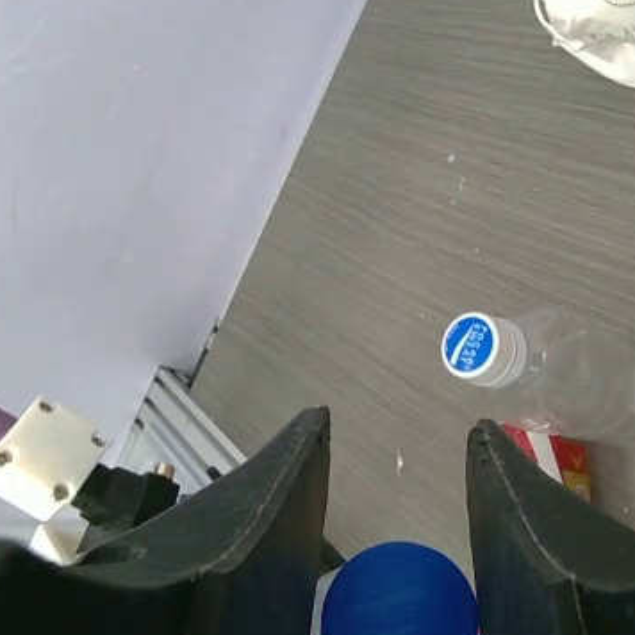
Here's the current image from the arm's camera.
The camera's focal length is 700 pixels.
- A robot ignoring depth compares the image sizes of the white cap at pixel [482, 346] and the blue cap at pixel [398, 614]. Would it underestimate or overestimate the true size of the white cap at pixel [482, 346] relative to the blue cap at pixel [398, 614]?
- Underestimate
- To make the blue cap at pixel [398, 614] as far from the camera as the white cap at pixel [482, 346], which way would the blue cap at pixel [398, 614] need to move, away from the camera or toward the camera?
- Away from the camera
